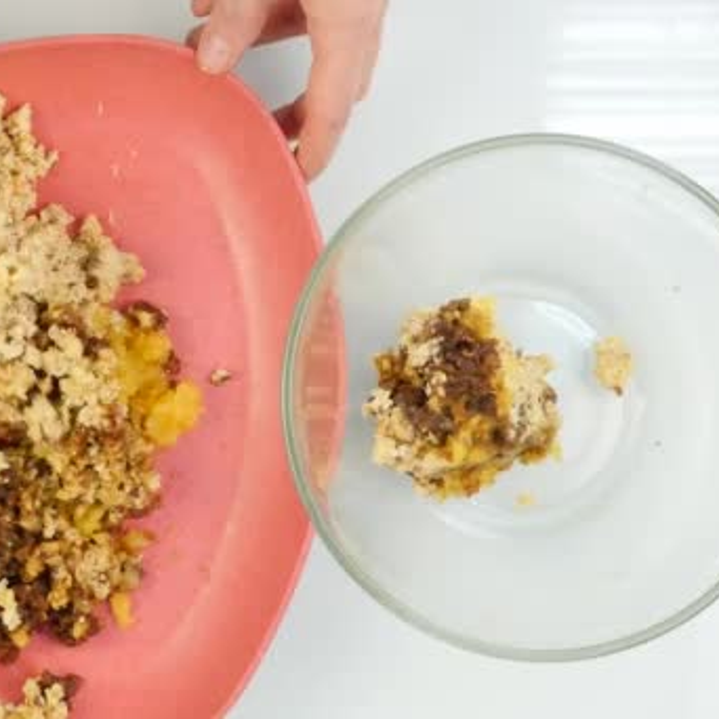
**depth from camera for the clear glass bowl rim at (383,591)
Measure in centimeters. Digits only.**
76.6

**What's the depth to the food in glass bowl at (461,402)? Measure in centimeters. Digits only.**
76.3

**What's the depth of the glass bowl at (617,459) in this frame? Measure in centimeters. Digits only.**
81.0

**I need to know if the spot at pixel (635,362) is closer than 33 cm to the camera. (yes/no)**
No.

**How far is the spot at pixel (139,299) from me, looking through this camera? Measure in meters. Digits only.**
0.823

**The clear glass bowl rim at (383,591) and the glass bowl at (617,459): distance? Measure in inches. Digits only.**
4.6

